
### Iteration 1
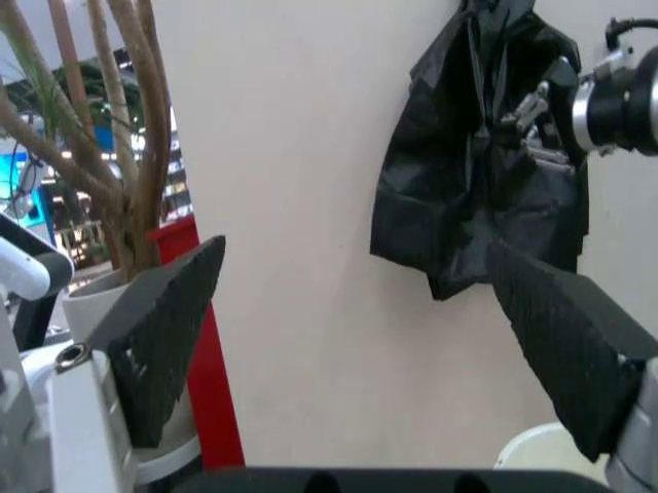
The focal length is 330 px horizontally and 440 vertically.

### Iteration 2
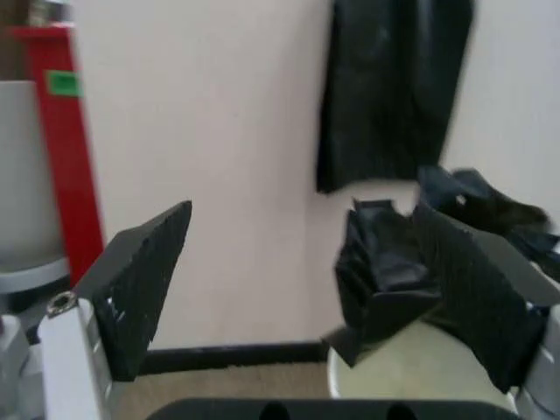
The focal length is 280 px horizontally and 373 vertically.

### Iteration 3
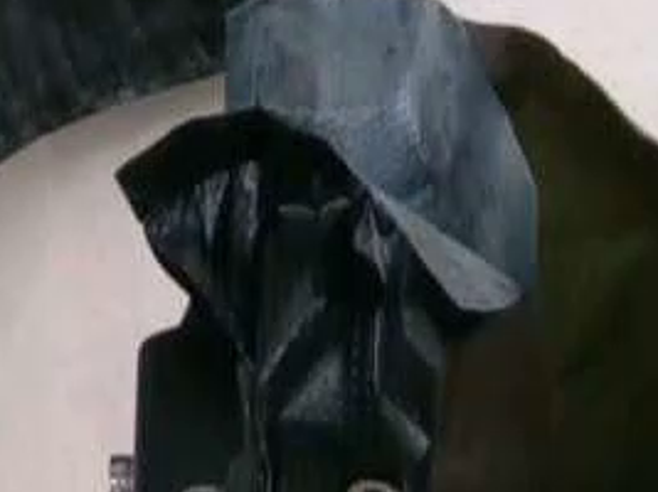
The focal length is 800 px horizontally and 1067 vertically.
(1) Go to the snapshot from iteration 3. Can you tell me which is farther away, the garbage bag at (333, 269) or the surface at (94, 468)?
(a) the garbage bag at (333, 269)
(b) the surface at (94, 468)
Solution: b

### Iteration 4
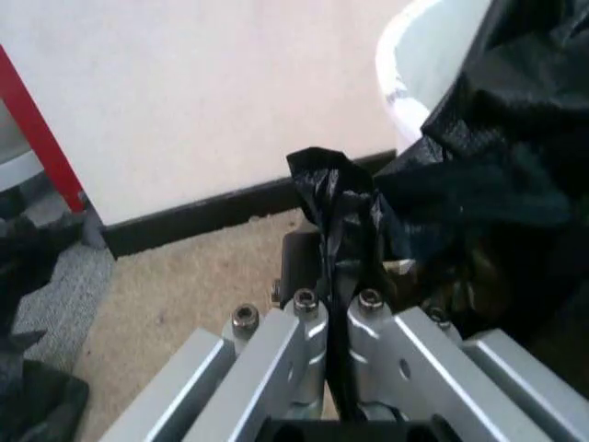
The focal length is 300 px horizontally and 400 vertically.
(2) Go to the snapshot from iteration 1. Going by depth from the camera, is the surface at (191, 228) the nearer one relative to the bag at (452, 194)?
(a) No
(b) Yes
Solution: a
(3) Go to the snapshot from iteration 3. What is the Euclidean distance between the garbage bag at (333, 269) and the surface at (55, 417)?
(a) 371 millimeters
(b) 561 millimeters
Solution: a
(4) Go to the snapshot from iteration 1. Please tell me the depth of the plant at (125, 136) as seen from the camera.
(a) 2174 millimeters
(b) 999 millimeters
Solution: b
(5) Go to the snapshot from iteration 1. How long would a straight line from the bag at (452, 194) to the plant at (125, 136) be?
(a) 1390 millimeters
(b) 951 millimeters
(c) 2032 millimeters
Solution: b
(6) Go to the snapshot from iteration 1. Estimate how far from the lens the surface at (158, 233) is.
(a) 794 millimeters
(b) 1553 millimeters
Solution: a
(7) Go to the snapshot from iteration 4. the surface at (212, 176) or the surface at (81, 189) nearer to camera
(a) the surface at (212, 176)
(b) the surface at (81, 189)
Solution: a
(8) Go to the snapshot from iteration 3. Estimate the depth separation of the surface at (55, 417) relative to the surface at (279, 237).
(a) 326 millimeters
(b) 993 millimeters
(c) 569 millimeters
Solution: a
